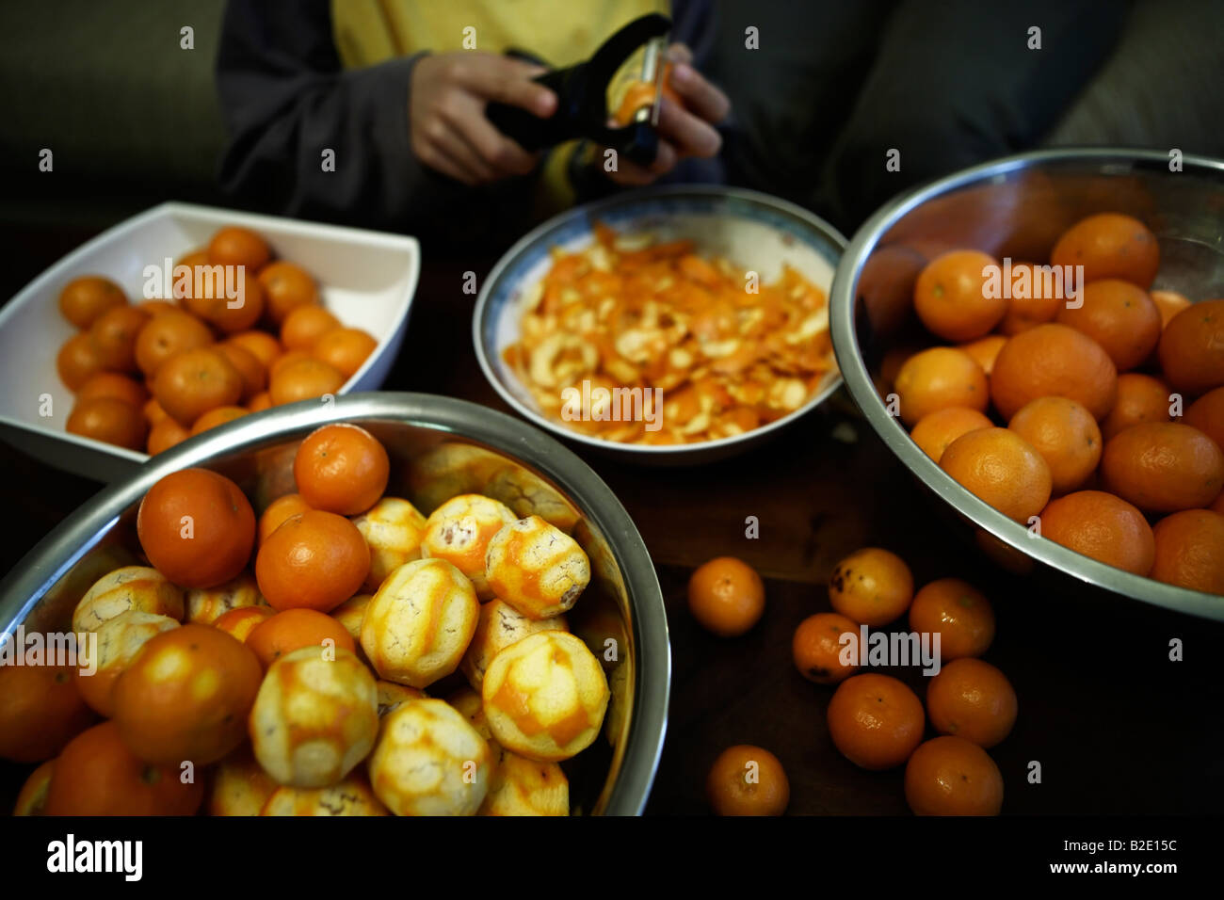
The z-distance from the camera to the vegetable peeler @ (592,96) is 53.7 centimeters.
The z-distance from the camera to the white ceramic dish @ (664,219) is 62.3 centimeters.
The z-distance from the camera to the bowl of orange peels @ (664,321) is 57.8 centimeters.
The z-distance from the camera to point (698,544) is 47.5 centimeters.
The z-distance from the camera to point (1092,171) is 49.7 centimeters.
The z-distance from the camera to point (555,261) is 60.0 centimeters.
